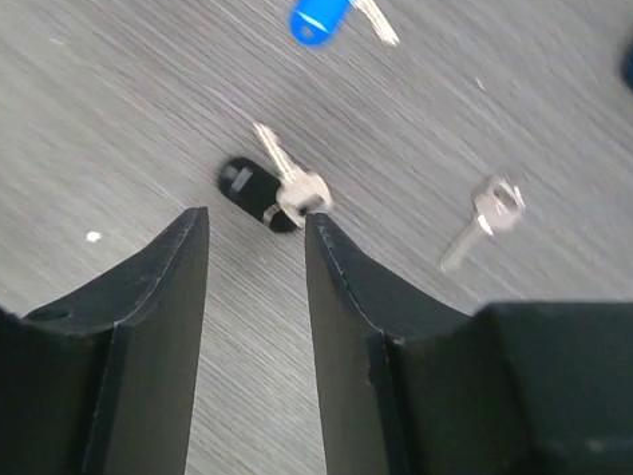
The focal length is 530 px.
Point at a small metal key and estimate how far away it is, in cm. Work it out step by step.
Location: (499, 205)
Endpoints: (442, 269), (517, 186)
Size in pixels = sqrt((517 - 442)^2 + (269 - 186)^2) = 112 px
Real size: about 5.7 cm
Depth = focal length * real size / size in pixels = 530 * 5.7 / 112 = 27.0 cm
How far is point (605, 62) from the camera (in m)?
0.27
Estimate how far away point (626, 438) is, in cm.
2.9
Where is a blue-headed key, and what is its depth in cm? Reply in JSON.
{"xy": [319, 14], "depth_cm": 25.7}
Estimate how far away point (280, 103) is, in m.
0.26
